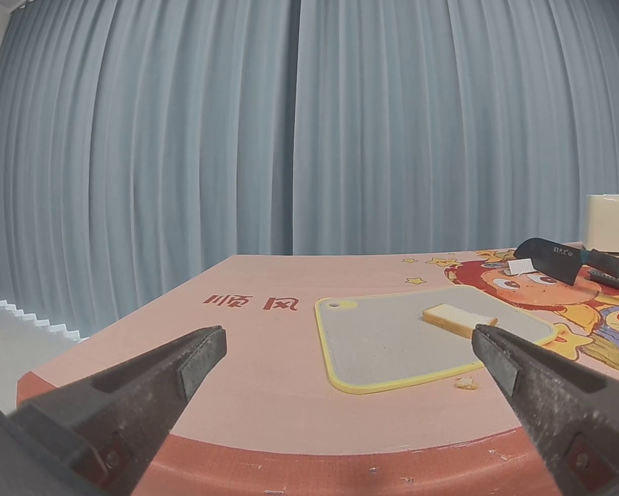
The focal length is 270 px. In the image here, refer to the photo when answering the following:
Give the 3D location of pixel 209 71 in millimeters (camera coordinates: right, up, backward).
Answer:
(-524, 851, -1100)

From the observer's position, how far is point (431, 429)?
0.153 m

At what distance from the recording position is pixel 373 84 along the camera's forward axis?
106.7 centimetres

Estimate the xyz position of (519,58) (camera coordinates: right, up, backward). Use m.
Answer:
(1.144, 1.006, -0.927)

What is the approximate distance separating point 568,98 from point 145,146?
2410 millimetres

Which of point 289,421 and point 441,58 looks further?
point 441,58

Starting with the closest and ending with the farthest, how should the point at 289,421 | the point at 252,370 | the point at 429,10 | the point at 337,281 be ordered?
the point at 289,421 → the point at 252,370 → the point at 337,281 → the point at 429,10

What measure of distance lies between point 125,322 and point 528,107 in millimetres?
1755

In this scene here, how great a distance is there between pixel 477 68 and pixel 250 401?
5.139 ft

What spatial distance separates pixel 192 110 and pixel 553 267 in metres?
1.483

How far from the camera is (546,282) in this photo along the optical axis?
0.367 metres

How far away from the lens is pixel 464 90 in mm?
1002

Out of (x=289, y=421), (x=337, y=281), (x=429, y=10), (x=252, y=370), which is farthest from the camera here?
(x=429, y=10)

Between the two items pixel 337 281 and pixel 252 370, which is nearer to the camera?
pixel 252 370

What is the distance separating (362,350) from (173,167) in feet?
4.343

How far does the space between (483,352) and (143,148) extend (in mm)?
1578

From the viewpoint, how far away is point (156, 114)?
1184 millimetres

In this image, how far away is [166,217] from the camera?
50.26 inches

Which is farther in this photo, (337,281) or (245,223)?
(245,223)

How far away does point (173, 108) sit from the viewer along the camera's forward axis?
1164mm

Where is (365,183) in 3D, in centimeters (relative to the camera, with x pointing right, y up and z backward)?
(26.0, 29.5, -117.6)

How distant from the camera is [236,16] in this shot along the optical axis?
1039 millimetres

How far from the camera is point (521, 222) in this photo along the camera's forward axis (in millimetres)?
1119
